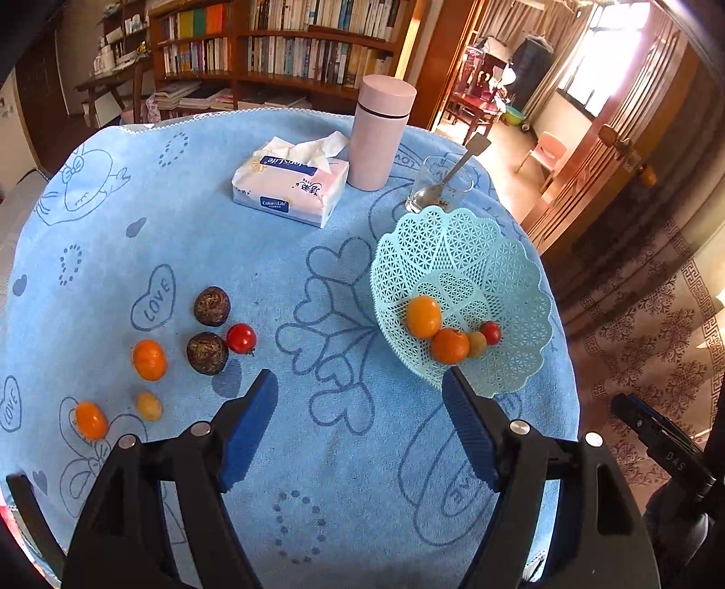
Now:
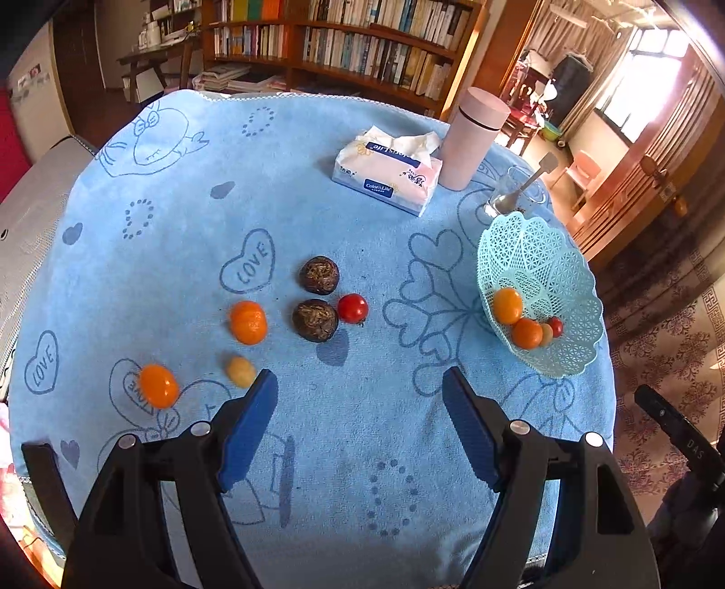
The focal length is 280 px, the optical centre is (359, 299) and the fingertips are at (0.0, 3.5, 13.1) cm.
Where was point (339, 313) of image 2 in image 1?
[227, 345]
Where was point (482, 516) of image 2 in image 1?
[407, 546]
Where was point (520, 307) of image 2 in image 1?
[438, 318]
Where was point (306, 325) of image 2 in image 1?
[195, 359]
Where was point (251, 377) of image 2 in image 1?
[157, 411]
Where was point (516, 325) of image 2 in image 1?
[435, 339]
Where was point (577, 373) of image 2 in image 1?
[520, 385]
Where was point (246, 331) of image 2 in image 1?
[145, 369]
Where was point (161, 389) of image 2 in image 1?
[94, 424]
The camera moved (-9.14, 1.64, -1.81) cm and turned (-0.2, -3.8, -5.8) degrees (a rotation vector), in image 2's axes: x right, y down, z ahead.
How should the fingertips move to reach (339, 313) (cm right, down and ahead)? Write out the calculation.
Same point in image 1: (227, 345)
Lens distortion: too large to triangulate
Depth ≈ 26.5 cm
Right of the camera = (x − centre x) × depth ÷ focal length = (339 − 359) × 26.5 ÷ 280 = -1.9 cm
Down from the camera = (y − centre y) × depth ÷ focal length = (313 − 299) × 26.5 ÷ 280 = 1.3 cm
From the fingertips = (right, down, depth) − fingertips = (-1.9, 1.3, 26.5) − (0.0, 3.5, 13.1) = (-1.9, -2.2, 13.4) cm
Between the fingers? no
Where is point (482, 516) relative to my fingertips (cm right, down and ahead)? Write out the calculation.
Same point in image 1: (407, 546)
Lens distortion: too large to triangulate
Depth ≈ 19.9 cm
Right of the camera ≈ 12.5 cm
Down from the camera ≈ 22.2 cm
From the fingertips = (right, down, depth) − fingertips = (12.5, 22.2, 19.9) − (0.0, 3.5, 13.1) = (12.5, 18.7, 6.8) cm
Between the fingers? no
